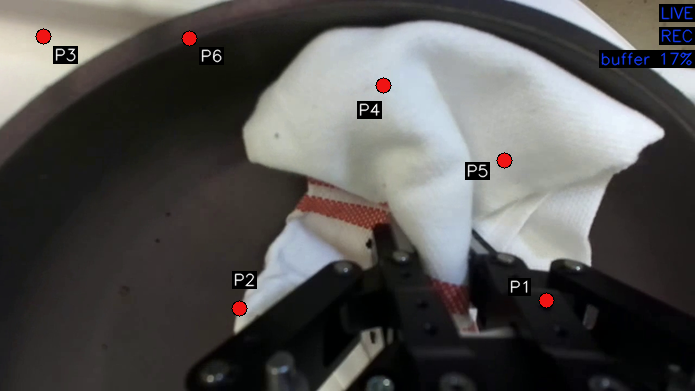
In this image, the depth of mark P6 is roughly 115 millimeters.
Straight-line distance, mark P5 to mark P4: 53 millimeters.
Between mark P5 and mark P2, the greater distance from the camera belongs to mark P2.
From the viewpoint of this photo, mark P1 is 101 millimeters away.
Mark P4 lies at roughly 128 millimeters from the camera.
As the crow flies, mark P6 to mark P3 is 93 millimeters.
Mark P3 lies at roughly 162 millimeters from the camera.
